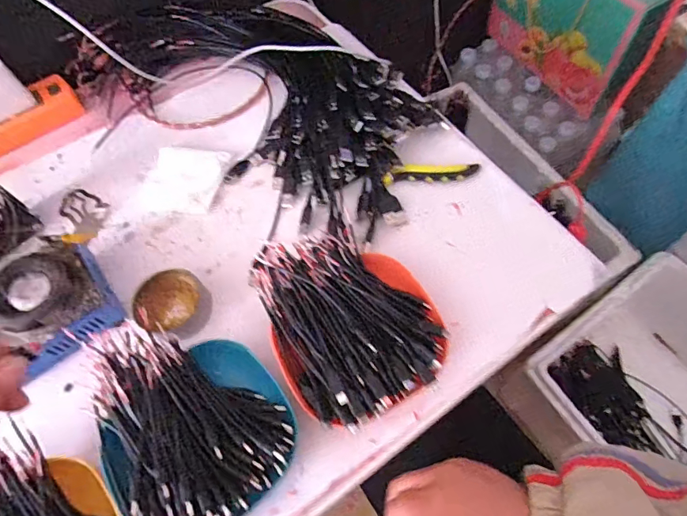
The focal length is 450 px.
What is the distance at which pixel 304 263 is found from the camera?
0.41m

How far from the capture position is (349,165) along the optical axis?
0.47 m

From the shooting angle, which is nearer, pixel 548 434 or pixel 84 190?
pixel 84 190

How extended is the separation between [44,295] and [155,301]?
86mm

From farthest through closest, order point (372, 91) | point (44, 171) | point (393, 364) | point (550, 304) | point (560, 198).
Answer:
1. point (560, 198)
2. point (44, 171)
3. point (372, 91)
4. point (550, 304)
5. point (393, 364)

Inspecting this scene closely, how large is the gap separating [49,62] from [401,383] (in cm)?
56.2

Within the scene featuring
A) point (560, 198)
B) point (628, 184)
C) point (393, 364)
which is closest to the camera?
point (393, 364)

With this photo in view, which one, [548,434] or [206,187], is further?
[548,434]

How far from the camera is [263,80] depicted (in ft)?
1.89

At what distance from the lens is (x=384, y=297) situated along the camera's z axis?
15.60 inches

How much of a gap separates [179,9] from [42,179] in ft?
0.90

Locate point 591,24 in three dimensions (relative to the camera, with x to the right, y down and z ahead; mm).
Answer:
(417, -391, 719)

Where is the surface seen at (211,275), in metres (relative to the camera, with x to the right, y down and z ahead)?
(-0.131, 0.017, 0.469)

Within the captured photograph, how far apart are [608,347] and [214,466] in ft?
2.54

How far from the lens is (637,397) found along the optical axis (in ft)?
2.47

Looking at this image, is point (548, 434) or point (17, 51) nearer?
point (17, 51)

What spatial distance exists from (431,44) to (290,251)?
69.2 centimetres

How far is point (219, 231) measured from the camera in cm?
48.9

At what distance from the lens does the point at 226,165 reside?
0.53 meters

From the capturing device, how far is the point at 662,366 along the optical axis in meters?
0.82

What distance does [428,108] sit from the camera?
511mm

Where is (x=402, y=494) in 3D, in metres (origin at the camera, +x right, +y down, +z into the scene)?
(0.047, 0.186, 0.353)

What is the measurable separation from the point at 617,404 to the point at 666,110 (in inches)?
17.88
